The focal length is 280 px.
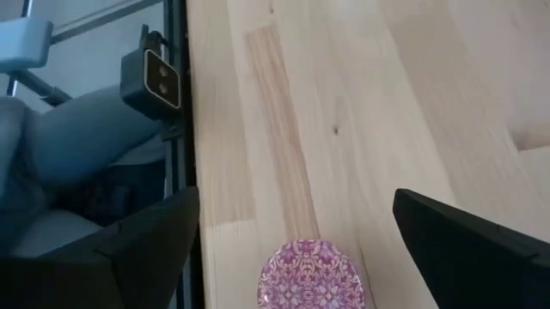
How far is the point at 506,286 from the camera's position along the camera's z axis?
6.2 centimetres

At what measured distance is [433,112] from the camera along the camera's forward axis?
0.201 m

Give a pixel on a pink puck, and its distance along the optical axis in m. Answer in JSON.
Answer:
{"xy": [315, 275], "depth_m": 0.152}

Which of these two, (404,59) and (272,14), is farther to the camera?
(272,14)

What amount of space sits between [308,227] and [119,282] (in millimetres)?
155

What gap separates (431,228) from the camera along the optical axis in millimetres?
85

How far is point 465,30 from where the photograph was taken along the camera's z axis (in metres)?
0.213

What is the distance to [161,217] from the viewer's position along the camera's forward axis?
79mm

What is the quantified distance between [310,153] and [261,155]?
0.040m

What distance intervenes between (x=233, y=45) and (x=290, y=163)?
0.138m

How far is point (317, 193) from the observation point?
20.7 cm

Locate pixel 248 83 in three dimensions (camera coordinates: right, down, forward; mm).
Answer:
(-23, -63, 256)

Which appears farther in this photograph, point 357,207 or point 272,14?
point 272,14

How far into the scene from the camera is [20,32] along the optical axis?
1.640 ft

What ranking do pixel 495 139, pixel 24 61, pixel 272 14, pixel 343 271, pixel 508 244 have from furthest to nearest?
pixel 24 61 → pixel 272 14 → pixel 495 139 → pixel 343 271 → pixel 508 244

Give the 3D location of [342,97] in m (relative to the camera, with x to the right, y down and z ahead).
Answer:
(0.055, -0.044, 0.225)

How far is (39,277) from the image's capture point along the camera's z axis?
43mm

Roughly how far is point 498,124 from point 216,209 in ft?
0.698
